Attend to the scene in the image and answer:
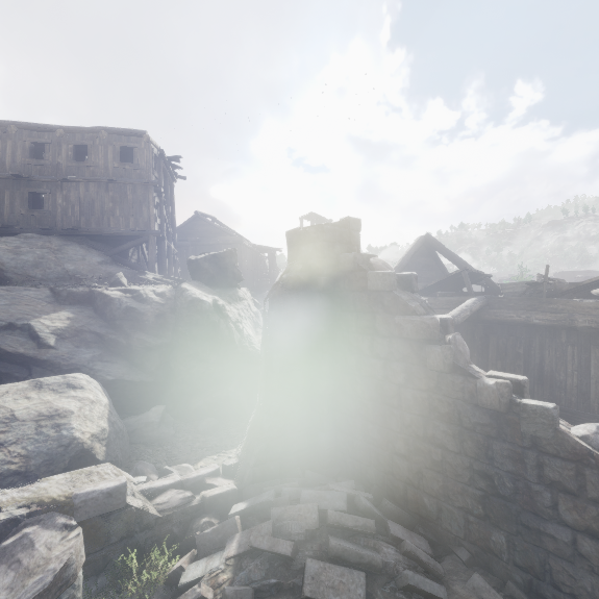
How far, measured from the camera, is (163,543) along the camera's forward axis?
4.99m

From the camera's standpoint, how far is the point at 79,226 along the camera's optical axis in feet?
58.6

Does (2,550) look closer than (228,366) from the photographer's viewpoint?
Yes

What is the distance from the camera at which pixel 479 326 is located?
10.5 meters

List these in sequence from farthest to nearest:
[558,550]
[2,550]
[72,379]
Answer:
[72,379], [558,550], [2,550]

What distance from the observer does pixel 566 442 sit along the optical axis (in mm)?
4169

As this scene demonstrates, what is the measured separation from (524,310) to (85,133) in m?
22.3

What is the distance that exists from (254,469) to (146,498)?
6.03ft

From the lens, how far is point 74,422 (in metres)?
6.98

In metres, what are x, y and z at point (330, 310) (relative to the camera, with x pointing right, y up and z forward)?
(0.67, -0.24, 7.10)

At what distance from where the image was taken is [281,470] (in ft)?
22.0

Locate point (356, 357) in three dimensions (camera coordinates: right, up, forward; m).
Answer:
(1.13, -1.15, 6.63)

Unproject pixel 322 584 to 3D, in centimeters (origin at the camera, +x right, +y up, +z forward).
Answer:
(27, -334, 403)

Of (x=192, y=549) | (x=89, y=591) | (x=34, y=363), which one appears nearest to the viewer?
(x=89, y=591)

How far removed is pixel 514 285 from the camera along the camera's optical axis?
35.4 ft

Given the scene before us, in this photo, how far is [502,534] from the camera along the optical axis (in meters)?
4.75

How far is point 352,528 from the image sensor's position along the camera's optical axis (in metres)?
4.89

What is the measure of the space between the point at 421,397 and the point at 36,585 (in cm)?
505

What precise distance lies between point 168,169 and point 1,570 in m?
24.3

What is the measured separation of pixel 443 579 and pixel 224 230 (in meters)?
33.4

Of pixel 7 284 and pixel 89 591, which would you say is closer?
pixel 89 591

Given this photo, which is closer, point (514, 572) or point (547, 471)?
point (547, 471)

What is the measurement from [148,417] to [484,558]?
8.97 m
